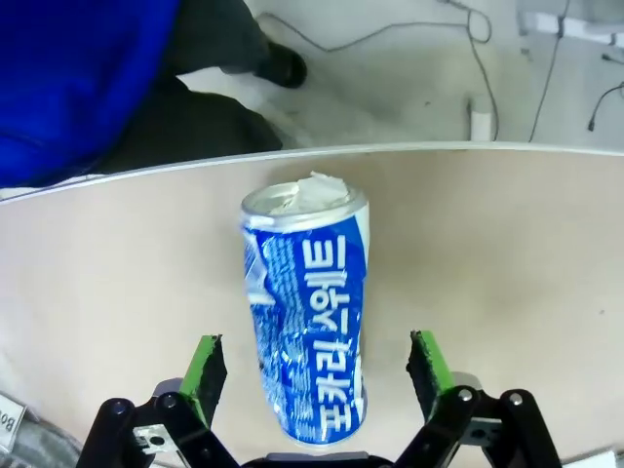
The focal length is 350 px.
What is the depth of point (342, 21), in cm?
76.3
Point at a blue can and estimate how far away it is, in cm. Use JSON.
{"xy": [306, 251], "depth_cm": 12.5}
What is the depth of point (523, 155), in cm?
14.0
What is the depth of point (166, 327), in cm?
21.5
